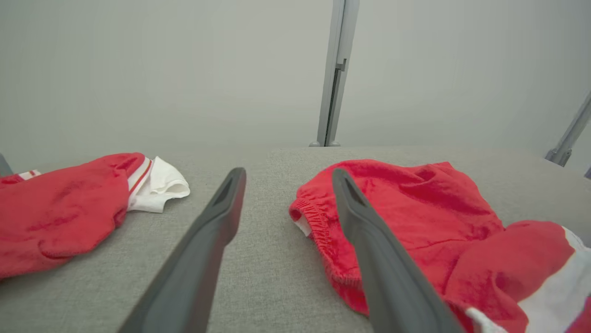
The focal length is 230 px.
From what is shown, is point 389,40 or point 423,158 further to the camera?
point 389,40

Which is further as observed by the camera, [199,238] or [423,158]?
[423,158]

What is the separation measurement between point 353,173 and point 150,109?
596mm

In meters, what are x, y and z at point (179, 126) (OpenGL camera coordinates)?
(-0.338, 0.107, -0.658)

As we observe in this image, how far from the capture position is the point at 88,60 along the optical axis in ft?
1.763

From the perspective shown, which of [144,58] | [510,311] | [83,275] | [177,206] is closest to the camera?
[510,311]

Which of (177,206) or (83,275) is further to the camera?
(177,206)

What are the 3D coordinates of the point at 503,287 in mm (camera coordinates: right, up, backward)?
(163, -98, -171)

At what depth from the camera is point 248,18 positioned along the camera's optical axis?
556 mm

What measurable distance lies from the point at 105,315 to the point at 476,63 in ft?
3.277

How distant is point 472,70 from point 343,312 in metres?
0.861

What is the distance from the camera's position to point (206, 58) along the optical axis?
58.3 cm

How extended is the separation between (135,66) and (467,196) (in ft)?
2.416

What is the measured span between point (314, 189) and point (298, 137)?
0.511 metres

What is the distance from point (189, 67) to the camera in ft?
1.927

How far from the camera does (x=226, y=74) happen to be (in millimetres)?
611

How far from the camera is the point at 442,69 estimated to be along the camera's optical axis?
69.5cm

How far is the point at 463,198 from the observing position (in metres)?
0.255

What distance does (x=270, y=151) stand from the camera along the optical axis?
42.0 cm

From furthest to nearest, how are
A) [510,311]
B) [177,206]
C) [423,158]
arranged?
[423,158] > [177,206] > [510,311]

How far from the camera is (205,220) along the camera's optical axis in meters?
0.075

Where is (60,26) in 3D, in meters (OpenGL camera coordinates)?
(-0.553, 0.323, -0.493)

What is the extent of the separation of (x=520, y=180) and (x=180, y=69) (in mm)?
776
